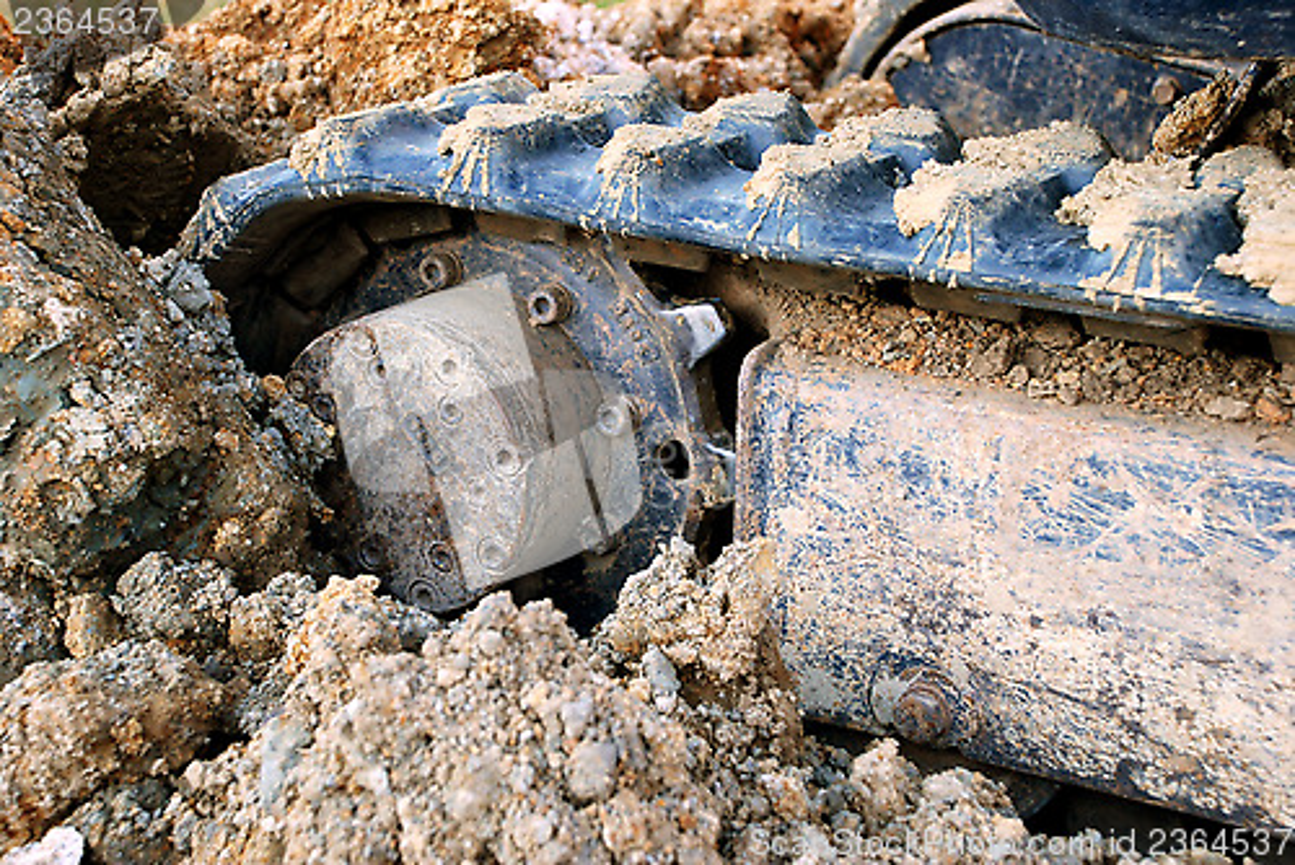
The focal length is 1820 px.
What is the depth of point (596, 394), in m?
1.037
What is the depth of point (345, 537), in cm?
104.4
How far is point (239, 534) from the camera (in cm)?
96.6
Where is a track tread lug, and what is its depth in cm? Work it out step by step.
Position in the image: (609, 104)
Edges: (532, 102), (685, 112)
Size in the image = sqrt((685 - 532)^2 + (112 - 102)^2) = 153 px
Real size: about 9.0 cm
Depth = focal length * real size / size in the image = 1820 * 9.0 / 153 = 107.1 cm
